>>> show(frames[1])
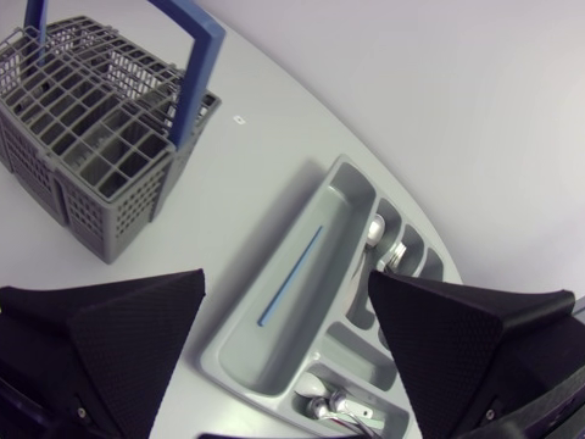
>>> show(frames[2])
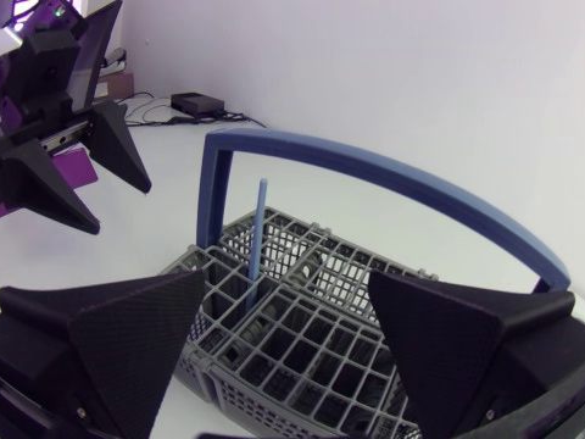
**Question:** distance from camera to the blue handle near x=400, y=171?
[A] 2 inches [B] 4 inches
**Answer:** B

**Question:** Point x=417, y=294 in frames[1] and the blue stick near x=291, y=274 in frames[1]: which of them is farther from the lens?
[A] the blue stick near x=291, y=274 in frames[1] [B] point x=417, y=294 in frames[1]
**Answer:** A

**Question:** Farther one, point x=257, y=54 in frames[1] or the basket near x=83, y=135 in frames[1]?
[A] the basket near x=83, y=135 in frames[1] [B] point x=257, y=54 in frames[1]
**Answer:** B

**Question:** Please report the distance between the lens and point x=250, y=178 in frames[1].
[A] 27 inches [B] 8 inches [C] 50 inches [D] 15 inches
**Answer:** D

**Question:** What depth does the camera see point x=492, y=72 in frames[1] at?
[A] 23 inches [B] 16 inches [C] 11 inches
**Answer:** B

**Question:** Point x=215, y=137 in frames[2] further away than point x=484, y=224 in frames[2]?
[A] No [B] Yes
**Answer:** B

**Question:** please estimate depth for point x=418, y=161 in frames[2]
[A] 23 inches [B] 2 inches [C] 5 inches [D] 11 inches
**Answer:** A

